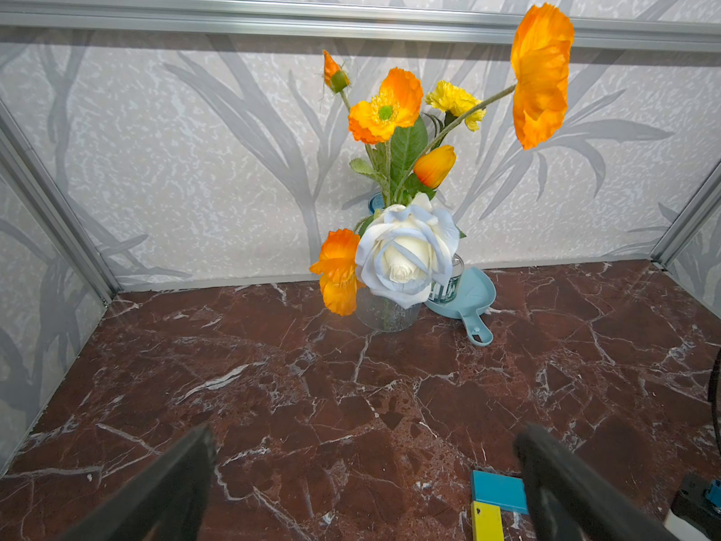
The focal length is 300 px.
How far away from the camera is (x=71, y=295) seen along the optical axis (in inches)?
20.68

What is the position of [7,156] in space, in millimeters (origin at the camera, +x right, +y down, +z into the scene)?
(-469, -143, 409)

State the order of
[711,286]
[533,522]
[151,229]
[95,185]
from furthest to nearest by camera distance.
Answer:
1. [711,286]
2. [151,229]
3. [95,185]
4. [533,522]

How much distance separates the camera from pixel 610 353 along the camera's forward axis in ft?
1.622

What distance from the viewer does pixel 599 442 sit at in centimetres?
39.5

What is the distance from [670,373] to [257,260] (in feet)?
2.397

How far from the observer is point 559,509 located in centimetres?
7.8

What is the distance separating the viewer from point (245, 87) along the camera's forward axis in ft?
1.393

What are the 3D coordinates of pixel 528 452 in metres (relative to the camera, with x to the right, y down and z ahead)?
(0.049, 0.049, 0.087)

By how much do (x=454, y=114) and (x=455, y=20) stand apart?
0.415ft

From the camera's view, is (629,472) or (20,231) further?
(20,231)

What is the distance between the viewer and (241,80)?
418 mm

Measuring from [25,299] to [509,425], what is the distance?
27.89 inches

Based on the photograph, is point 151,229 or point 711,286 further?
point 711,286

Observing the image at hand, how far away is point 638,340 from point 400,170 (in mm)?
516

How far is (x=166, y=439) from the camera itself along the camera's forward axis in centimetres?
38.7

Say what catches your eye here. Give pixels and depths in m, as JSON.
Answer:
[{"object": "teal block", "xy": [496, 489], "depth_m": 0.343}, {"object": "joined yellow block", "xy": [486, 522], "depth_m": 0.322}]

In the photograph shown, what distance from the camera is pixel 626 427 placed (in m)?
0.410
